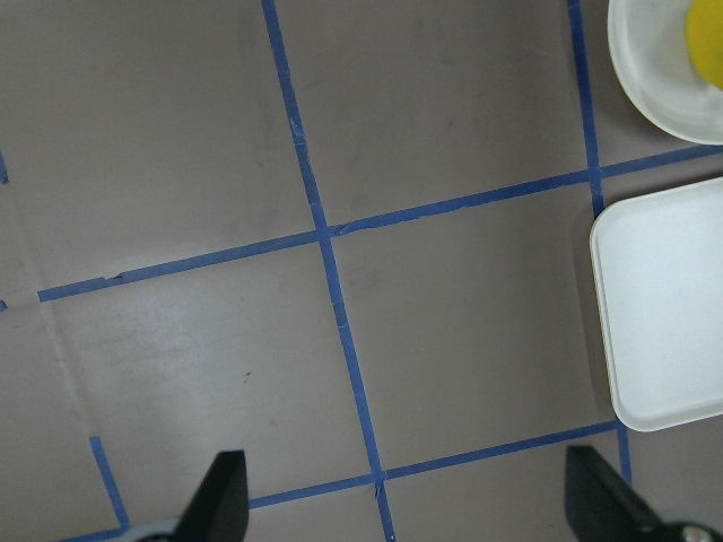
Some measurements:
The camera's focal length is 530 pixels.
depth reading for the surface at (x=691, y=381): 0.494 metres.
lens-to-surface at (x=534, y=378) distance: 0.488 metres.
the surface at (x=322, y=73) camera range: 0.421 metres.
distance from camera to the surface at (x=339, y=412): 0.487 metres.
